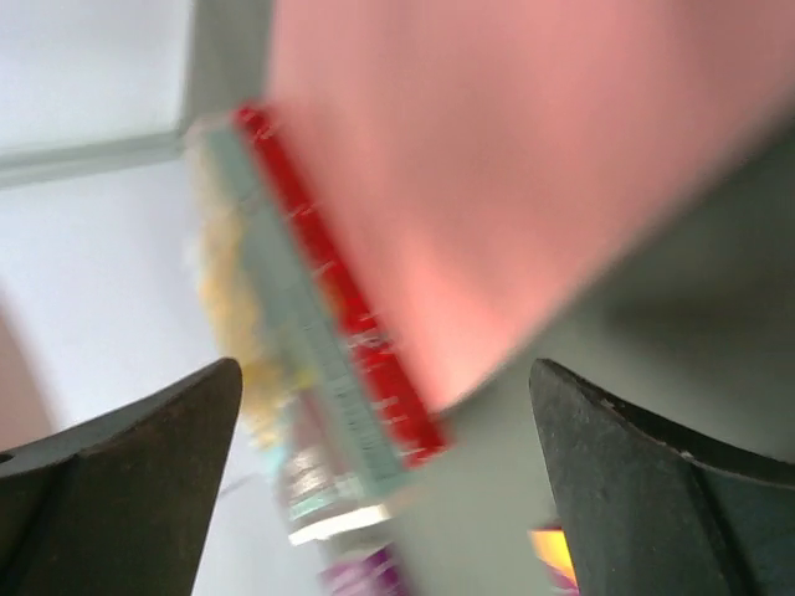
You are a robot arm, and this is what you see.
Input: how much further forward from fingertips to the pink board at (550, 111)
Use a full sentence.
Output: The approach-axis offset between the TCP and the pink board at (550, 111) is 22mm.
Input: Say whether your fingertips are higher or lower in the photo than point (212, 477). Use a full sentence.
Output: In the photo, the fingertips appear higher than point (212, 477).
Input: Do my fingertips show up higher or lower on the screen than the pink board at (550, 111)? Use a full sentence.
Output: The fingertips are lower in the photo.
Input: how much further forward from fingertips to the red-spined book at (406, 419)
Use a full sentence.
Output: The approach-axis offset between the TCP and the red-spined book at (406, 419) is 8mm.
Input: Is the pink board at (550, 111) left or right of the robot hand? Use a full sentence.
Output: To line up with the pink board at (550, 111), the gripper must shift right.
